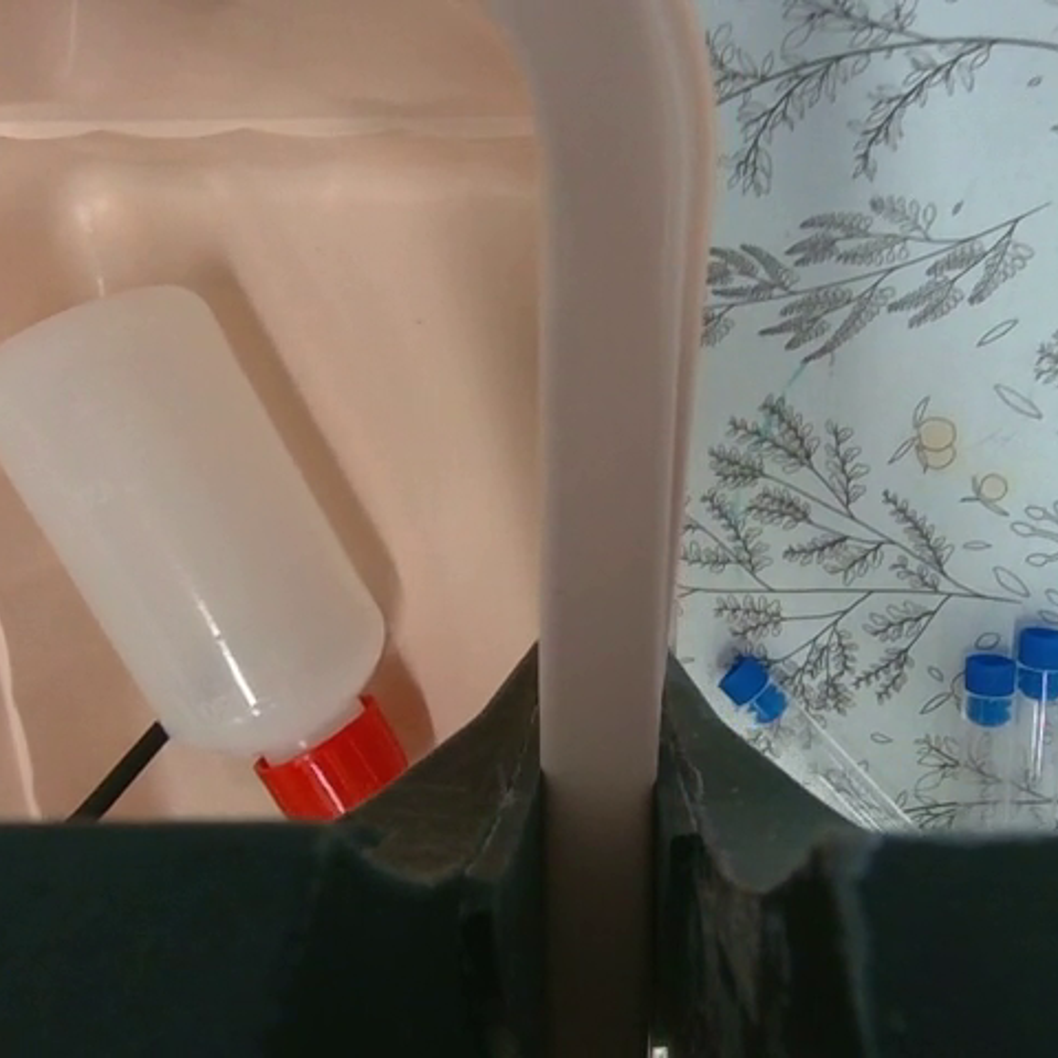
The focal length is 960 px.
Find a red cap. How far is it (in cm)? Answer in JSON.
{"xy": [333, 776], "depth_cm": 22.9}
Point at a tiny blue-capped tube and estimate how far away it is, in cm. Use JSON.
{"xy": [750, 688], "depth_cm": 26.6}
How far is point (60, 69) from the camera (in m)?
0.200
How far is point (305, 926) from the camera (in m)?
0.034
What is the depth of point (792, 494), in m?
0.261
